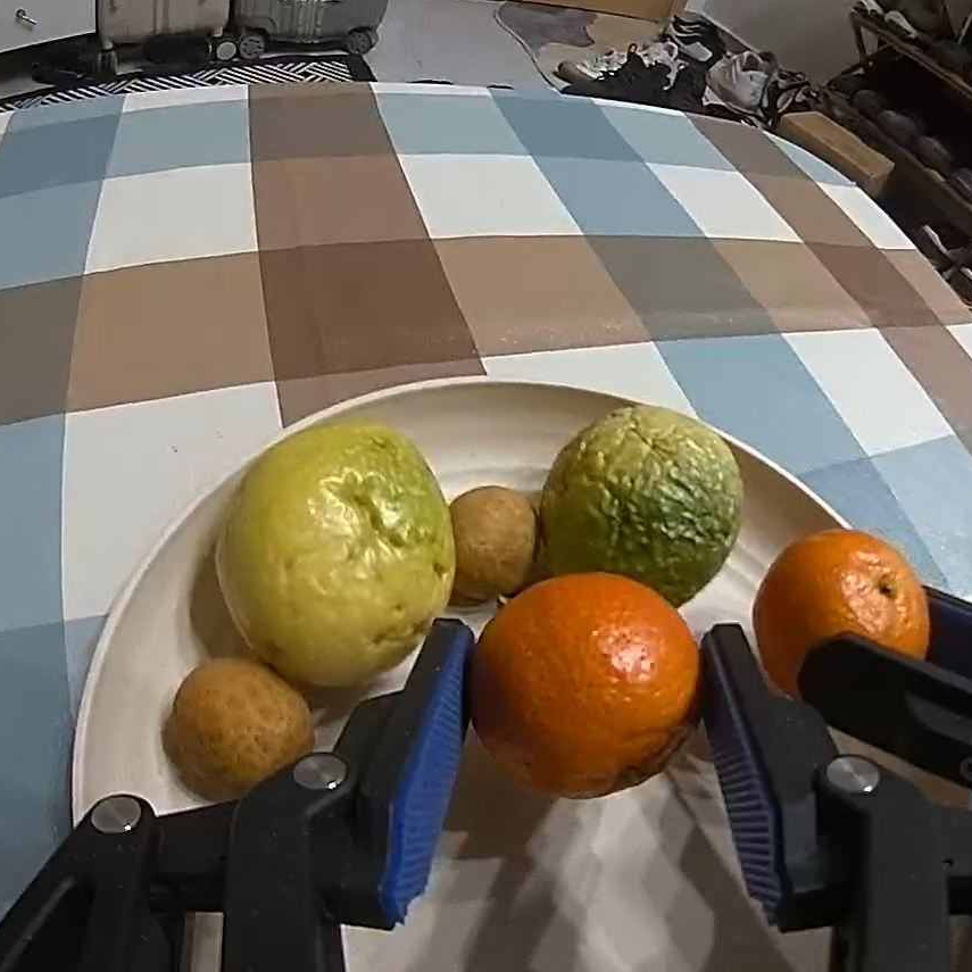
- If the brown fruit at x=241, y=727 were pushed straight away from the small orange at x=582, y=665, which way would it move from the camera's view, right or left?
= left
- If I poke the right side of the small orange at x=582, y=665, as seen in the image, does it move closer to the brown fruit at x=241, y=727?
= yes
